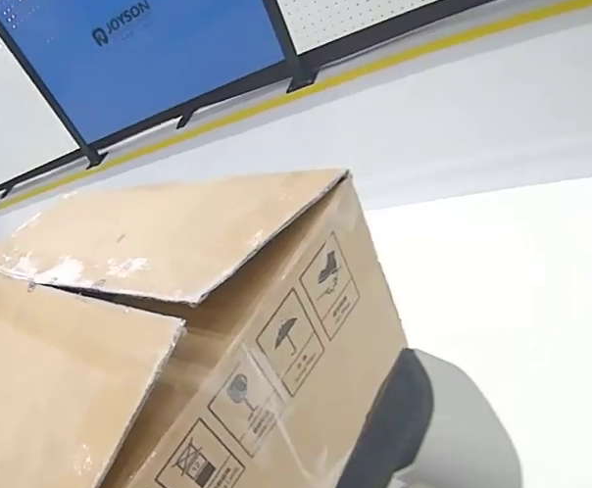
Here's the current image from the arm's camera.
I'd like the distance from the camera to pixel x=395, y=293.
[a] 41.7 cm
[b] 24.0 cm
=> [a]
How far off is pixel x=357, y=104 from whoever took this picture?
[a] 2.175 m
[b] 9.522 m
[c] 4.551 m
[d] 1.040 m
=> [a]
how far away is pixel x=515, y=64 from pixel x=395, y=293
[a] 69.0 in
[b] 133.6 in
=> [a]
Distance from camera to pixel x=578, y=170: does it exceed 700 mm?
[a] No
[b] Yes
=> [b]
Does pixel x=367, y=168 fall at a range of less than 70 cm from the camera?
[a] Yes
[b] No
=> [b]
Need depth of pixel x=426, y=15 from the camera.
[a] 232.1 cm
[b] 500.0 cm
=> [a]
